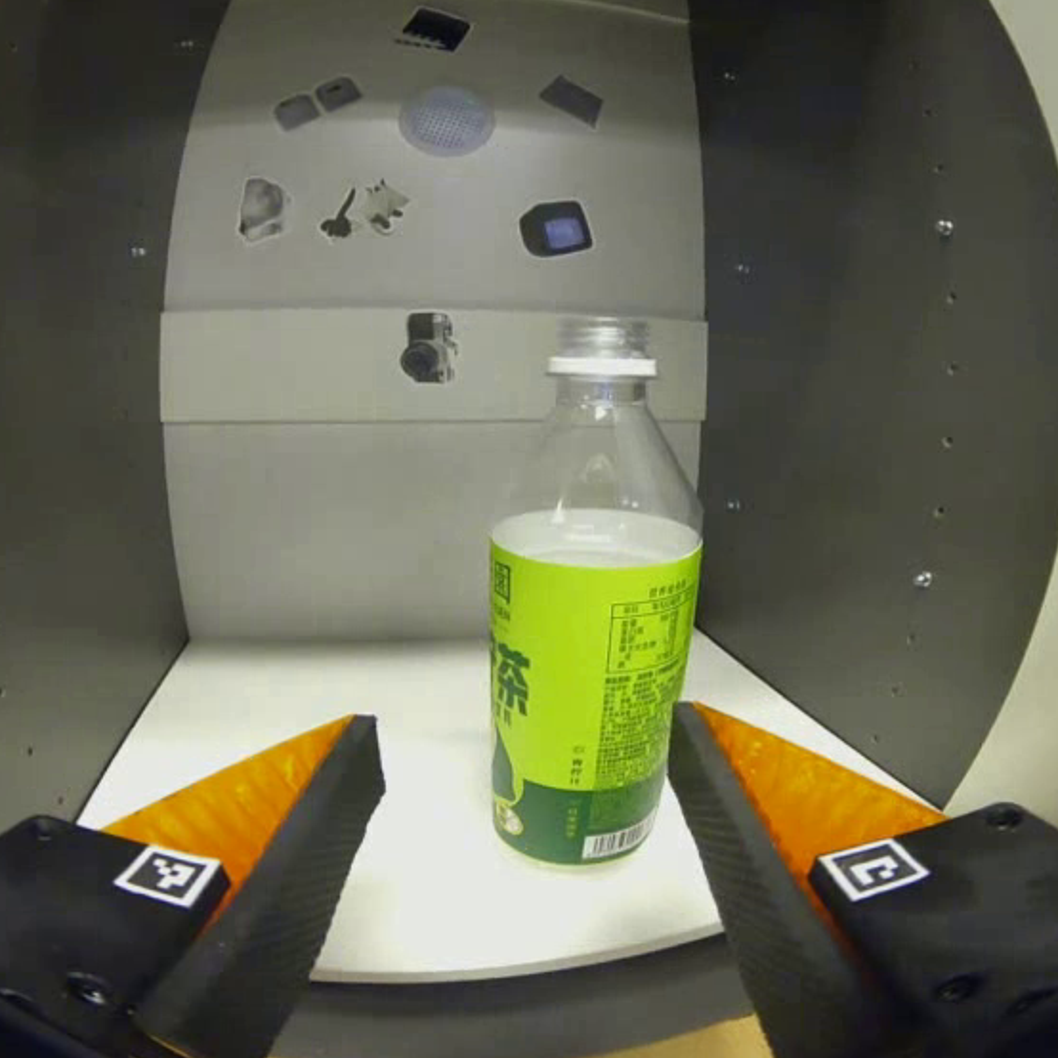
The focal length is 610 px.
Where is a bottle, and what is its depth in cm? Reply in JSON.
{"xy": [596, 529], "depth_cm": 16.3}
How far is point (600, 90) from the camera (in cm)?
37.3
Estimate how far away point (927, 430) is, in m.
0.210
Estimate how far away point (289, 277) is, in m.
0.342
